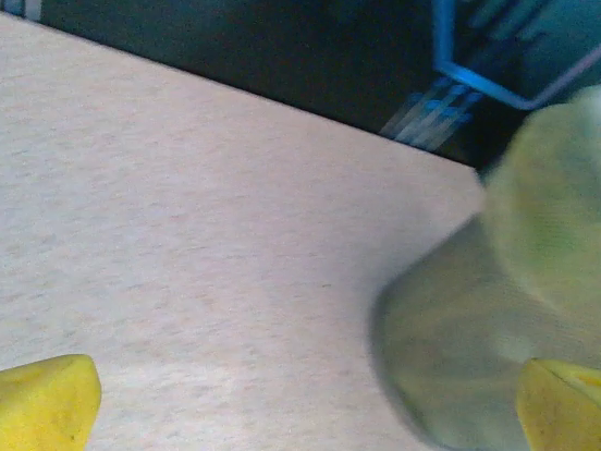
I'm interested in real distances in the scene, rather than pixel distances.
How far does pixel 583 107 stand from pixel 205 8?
399 mm

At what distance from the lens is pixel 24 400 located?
2.81 inches

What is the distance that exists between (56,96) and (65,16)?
10.9 centimetres

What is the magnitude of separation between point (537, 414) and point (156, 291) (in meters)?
0.337

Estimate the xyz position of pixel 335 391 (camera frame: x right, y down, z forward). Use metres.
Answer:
(0.034, 0.161, 0.409)

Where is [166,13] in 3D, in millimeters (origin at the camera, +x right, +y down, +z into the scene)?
(-154, -243, 482)

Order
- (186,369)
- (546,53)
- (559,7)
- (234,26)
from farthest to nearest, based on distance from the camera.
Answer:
1. (546,53)
2. (559,7)
3. (234,26)
4. (186,369)

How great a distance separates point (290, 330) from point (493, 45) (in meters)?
0.482

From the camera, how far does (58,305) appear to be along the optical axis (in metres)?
0.327

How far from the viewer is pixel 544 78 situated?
651mm

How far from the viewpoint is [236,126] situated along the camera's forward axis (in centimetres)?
53.9

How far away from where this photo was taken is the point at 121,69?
0.491 m

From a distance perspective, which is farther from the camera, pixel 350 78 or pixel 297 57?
pixel 350 78

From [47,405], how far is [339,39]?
55.0cm

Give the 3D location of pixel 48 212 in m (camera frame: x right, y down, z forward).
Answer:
(-0.216, -0.011, 0.361)

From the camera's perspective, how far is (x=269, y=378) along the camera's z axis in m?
0.382

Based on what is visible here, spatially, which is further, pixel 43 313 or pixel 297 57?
pixel 297 57

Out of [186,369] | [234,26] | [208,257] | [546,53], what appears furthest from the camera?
[546,53]

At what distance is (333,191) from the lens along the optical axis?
1.860 ft

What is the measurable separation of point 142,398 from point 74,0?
417 mm

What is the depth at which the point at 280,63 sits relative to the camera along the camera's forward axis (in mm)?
562

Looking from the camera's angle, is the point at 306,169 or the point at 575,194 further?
the point at 306,169

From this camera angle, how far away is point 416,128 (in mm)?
704
